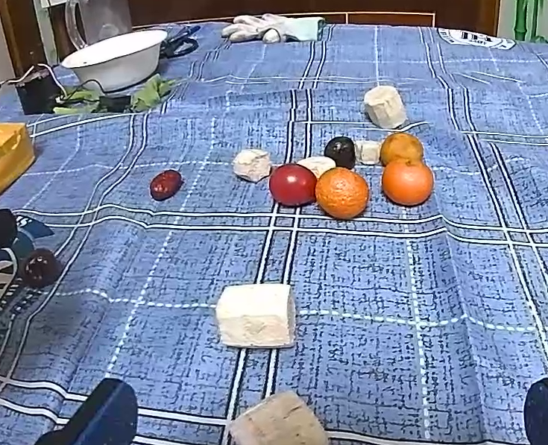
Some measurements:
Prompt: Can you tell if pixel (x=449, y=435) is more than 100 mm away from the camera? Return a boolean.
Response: true

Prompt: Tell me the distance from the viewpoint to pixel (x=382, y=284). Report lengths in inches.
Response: Pixel (x=382, y=284) sits about 9.6 in away.

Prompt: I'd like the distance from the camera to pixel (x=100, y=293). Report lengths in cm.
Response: It's about 26.3 cm away.

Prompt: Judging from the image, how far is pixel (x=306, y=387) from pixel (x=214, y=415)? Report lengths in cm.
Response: About 4.4 cm apart.

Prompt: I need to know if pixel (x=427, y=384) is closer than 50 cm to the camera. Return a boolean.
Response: true

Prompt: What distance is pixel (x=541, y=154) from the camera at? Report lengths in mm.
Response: Approximately 345 mm.

